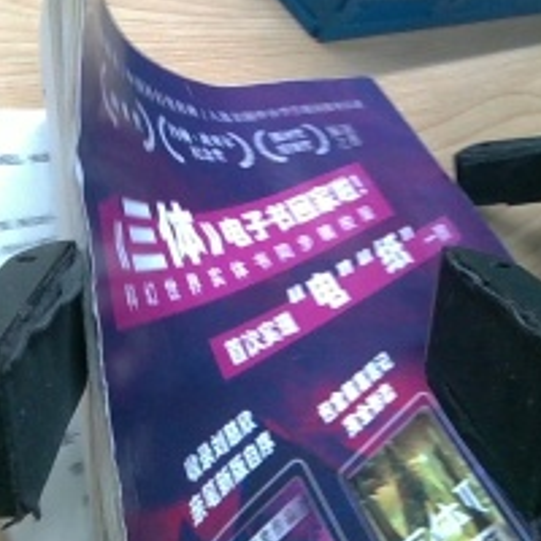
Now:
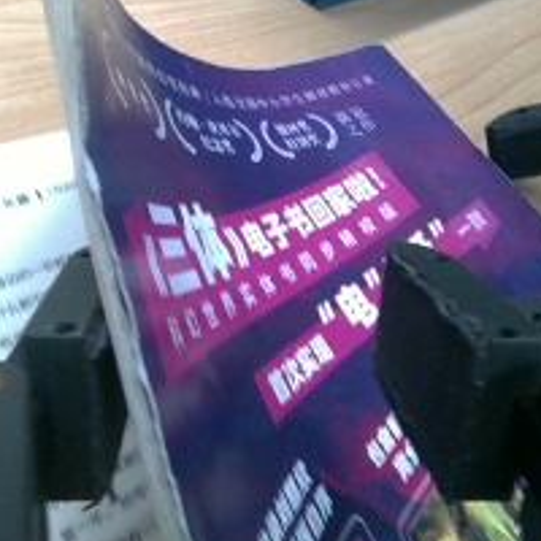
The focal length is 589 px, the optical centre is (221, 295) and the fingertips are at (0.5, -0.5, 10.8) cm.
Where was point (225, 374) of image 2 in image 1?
[179, 338]
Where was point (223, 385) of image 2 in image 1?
[175, 346]
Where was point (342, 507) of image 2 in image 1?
[284, 450]
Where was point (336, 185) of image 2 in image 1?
[322, 186]
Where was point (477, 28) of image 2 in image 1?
[455, 79]
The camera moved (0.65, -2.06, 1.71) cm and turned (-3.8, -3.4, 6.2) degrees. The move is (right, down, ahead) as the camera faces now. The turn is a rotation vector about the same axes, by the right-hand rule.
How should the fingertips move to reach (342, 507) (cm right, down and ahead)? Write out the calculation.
Match in image 1: (284, 450)
Lens distortion: small
Without the rotation = (284, 450) rotated by (3.8, 3.4, -6.2) degrees = (333, 401)
Shift in y = 401 - 507 = -106 px
Pixels from centre = 401 - 295 = 106 px
Depth = (focal length × move down - pixels from centre × move ahead) / shift = (589 × (-2.06) - 106 × 1.71) / (-106) = (-1213.34 - 181.26) / (-106) = -1394.6 / (-106) = 13.2 cm
Right of the camera = (x - centre x) × depth / focal length = (342 - 221) × 13.2 / 589 = 2.7 cm
Down from the camera = (y - centre y) × depth / focal length = (507 - 295) × 13.2 / 589 = 4.8 cm
Offset = (right, down, depth) - fingertips = (2.7, 4.8, 13.2) - (0.5, -0.5, 10.8) = (2.2, 5.3, 2.4) cm
If I closed now, would that point be between the fingertips? no
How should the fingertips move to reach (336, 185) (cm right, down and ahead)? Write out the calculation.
Match in image 1: (322, 186)
Lens distortion: small
Without the rotation = (322, 186) rotated by (3.8, 3.4, -6.2) degrees = (345, 131)
Shift in y = 131 - 185 = -54 px
Pixels from centre = 131 - 295 = -164 px
Depth = (focal length × move down - pixels from centre × move ahead) / shift = (589 × (-2.06) - (-164) × 1.71) / (-54) = (-1213.34 - (-280.44)) / (-54) = -932.9 / (-54) = 17.3 cm
Right of the camera = (x - centre x) × depth / focal length = (336 - 221) × 17.3 / 589 = 3.4 cm
Down from the camera = (y - centre y) × depth / focal length = (185 - 295) × 17.3 / 589 = -3.2 cm
Offset = (right, down, depth) - fingertips = (3.4, -3.2, 17.3) - (0.5, -0.5, 10.8) = (2.9, -2.7, 6.5) cm
If I closed now, would that point be between the fingertips? no
